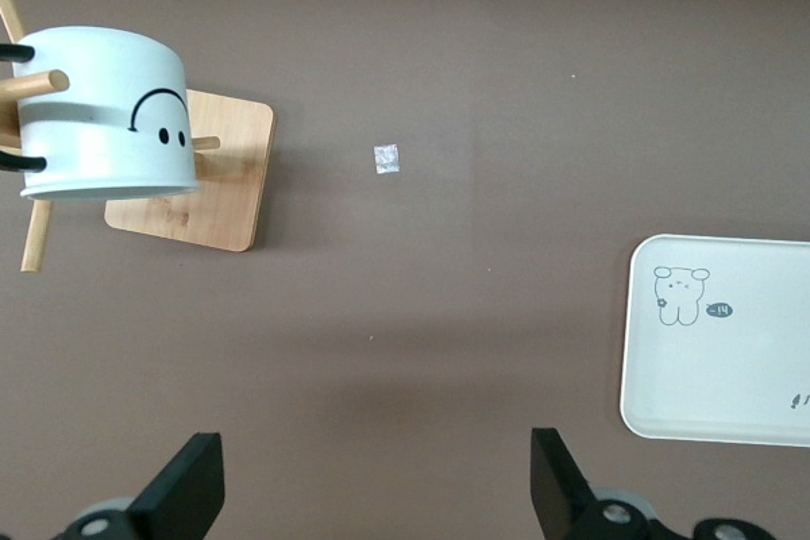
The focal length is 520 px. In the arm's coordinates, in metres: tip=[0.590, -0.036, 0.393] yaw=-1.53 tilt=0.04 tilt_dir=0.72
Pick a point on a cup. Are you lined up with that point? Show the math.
Cup: pixel (104, 138)
Going straight down, the gripper lands at: (414, 282)
Error right in the image ≈ -0.155 m
Error up in the image ≈ 0.116 m
Image right, in the arm's axes = (cos(yaw), sin(yaw)) = (cos(-1.53), sin(-1.53)) = (0.041, -0.999)
Image up, in the arm's axes = (-sin(yaw), cos(yaw)) = (0.999, 0.041)
Move = error right × image right + error up × image up = -0.155 × (0.041, -0.999) + 0.116 × (0.999, 0.041) = (0.110, 0.160) m
New position = tip + move = (0.590, -0.036) + (0.110, 0.160) = (0.700, 0.124) m
Length of the move = √(0.110² + 0.160²) = 0.194 m
Lined up (within 0.02 m)? 0.194 ≥ 0.02, so no
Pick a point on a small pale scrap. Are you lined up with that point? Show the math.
Small pale scrap: pixel (386, 154)
Going straight down, the gripper lands at: (414, 282)
Error right in the image ≈ -0.027 m
Error up in the image ≈ 0.138 m
Image right, in the arm's axes = (cos(yaw), sin(yaw)) = (cos(-1.53), sin(-1.53)) = (0.041, -0.999)
Image up, in the arm's axes = (-sin(yaw), cos(yaw)) = (0.999, 0.041)
Move = error right × image right + error up × image up = -0.027 × (0.041, -0.999) + 0.138 × (0.999, 0.041) = (0.137, 0.033) m
New position = tip + move = (0.590, -0.036) + (0.137, 0.033) = (0.727, -0.003) m
Length of the move = √(0.137² + 0.033²) = 0.141 m
Lined up (within 0.02 m)? 0.141 ≥ 0.02, so no
